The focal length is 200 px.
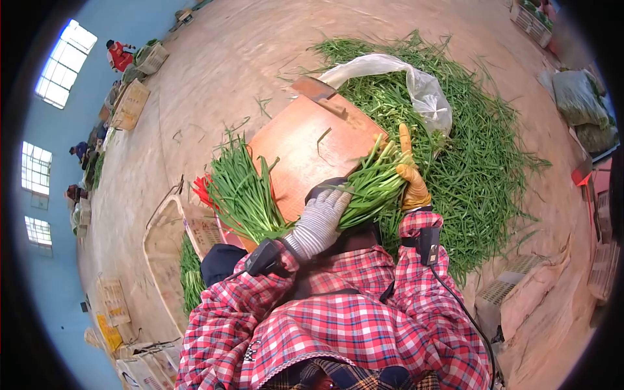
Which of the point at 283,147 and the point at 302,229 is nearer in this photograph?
the point at 302,229

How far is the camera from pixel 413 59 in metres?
0.89

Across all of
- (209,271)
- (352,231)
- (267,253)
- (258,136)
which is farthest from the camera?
(258,136)

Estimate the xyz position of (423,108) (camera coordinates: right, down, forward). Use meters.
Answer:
(0.373, -0.325, 0.609)

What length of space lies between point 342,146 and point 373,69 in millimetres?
366

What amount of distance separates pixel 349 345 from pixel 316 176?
497mm

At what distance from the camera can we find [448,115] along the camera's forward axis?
623 mm

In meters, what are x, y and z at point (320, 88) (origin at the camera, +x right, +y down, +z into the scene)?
(-0.003, -0.393, 0.650)

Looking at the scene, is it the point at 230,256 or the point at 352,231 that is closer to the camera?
the point at 352,231

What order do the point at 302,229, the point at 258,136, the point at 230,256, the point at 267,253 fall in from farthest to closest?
1. the point at 258,136
2. the point at 230,256
3. the point at 302,229
4. the point at 267,253

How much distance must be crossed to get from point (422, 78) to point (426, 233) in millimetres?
658

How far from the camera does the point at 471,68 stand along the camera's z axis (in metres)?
0.83

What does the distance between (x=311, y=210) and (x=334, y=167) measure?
255 mm

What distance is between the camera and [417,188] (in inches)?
13.32

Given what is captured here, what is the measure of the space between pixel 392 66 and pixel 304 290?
2.653ft

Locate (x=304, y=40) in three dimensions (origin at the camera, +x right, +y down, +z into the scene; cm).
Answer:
(-11.8, -109.5, 107.4)

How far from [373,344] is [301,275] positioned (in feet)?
0.84

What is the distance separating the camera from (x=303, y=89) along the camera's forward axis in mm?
669

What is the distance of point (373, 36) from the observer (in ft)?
3.21

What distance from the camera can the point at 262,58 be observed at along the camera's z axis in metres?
1.10

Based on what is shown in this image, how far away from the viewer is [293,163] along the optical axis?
63.5cm

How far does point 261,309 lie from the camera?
319 mm

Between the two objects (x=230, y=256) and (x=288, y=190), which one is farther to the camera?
(x=288, y=190)
